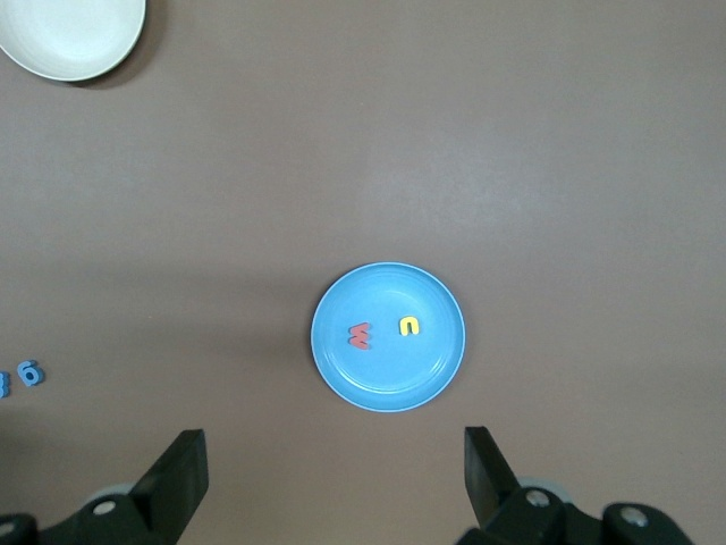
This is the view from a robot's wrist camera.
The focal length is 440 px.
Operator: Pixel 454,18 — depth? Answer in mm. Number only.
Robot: 543
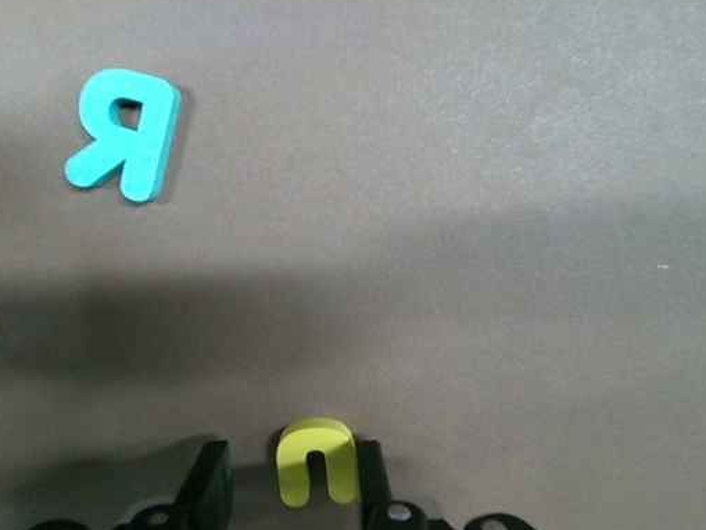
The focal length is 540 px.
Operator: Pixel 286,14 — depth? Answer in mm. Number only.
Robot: 150
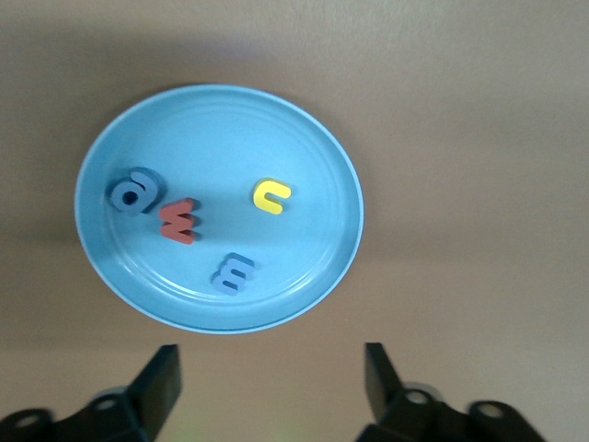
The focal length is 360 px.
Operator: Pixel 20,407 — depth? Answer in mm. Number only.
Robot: 347
